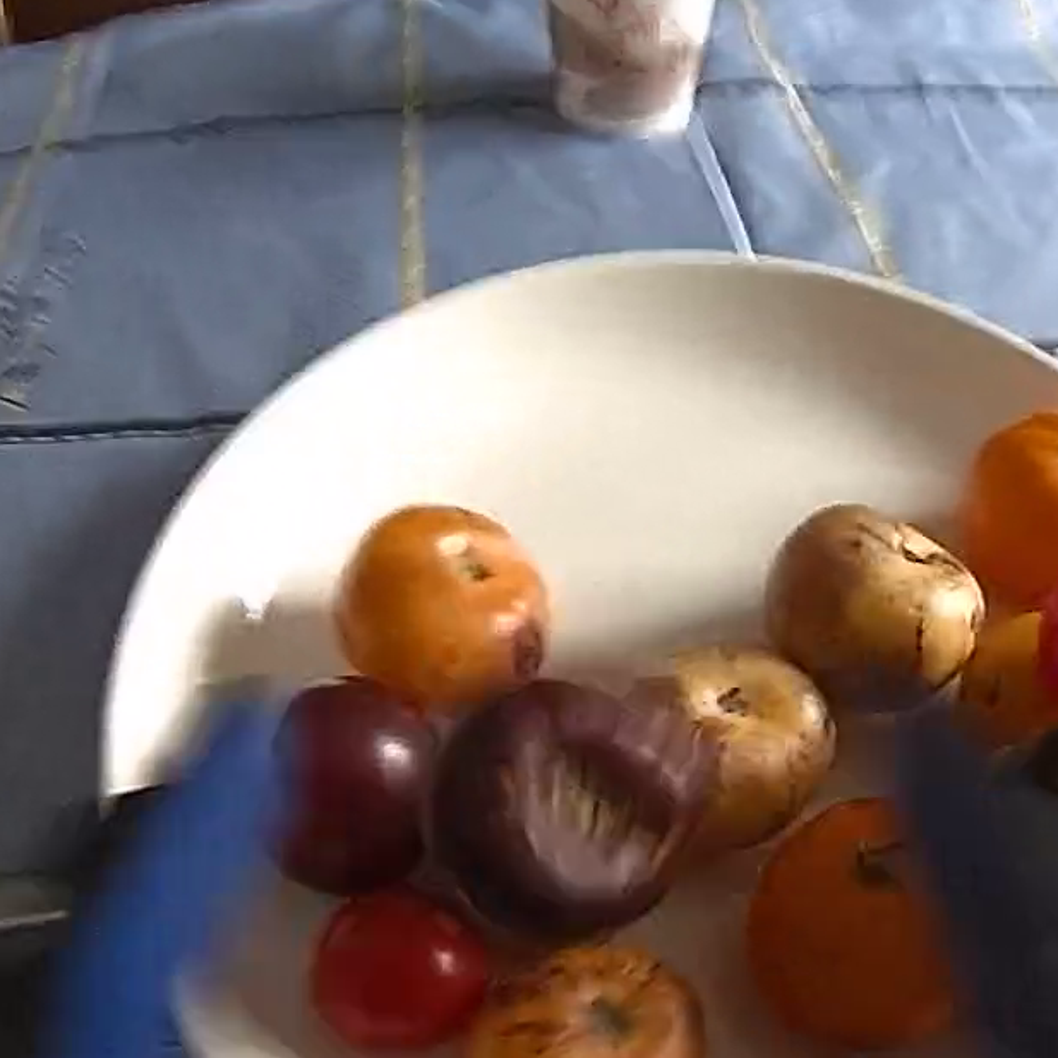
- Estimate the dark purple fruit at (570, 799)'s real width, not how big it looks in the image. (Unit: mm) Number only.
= 41
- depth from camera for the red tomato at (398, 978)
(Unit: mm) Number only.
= 156
